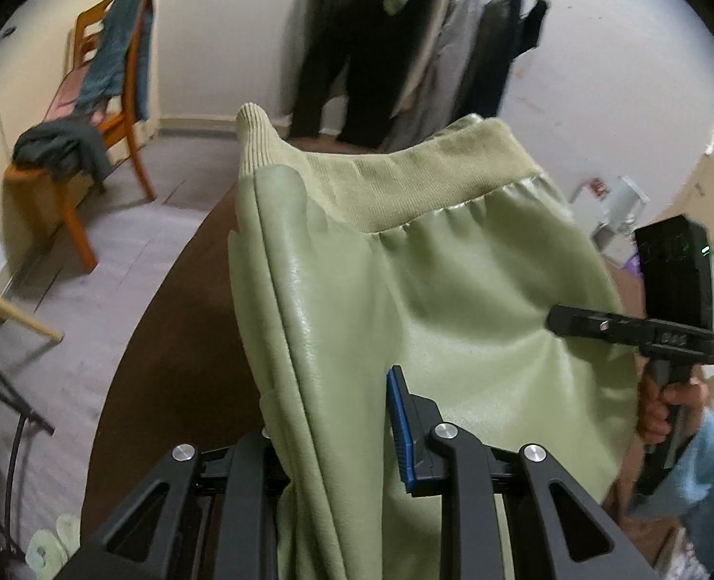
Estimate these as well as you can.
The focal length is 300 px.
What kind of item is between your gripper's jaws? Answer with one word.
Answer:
Clothing
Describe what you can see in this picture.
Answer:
Two black grippers, one of them held by a person's hand at the right, are handling a light green garment with a ribbed edge over a brown surface, with a chair draped with clothes and more hanging clothes in the background.
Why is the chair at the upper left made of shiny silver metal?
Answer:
The chair isn't silver metal; it is orange-brown and looks wooden.
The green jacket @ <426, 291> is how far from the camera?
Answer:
~13.5 centimeters
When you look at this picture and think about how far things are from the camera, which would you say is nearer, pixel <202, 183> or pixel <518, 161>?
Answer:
pixel <518, 161>
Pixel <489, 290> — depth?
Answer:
~13.6 centimeters
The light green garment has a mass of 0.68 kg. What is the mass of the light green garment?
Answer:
0.68 kg
